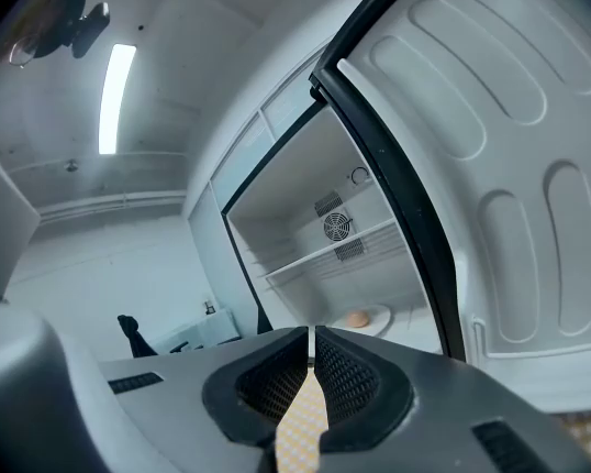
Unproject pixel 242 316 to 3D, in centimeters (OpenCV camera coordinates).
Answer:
(-72.9, 105.6, 205.7)

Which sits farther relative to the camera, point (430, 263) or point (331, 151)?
point (331, 151)

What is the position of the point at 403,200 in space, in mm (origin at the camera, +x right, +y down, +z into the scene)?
(97, -34, 132)

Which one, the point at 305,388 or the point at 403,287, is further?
the point at 403,287

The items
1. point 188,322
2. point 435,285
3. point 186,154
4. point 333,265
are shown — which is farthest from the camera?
point 186,154

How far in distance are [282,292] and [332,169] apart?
0.359 m

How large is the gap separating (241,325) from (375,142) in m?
2.551

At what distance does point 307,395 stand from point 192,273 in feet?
9.241

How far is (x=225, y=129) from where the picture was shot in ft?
5.529

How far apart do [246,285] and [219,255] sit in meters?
0.632

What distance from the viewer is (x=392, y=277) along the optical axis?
37.9cm

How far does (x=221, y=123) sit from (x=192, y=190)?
1152 mm

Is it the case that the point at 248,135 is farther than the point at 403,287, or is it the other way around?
the point at 248,135

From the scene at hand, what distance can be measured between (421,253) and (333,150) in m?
0.281

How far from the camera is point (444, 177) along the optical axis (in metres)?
0.099

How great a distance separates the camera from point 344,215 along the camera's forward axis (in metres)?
0.437

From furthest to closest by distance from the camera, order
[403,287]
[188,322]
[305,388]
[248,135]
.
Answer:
[188,322] → [248,135] → [403,287] → [305,388]

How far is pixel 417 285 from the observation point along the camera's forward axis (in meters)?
0.333

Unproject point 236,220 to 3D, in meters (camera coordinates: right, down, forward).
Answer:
(-0.164, -0.045, 0.456)

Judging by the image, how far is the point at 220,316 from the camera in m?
2.132

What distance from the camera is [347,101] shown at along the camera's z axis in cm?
14.4

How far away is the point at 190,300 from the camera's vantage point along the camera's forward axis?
90.59 inches

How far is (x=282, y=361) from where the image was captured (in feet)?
0.225
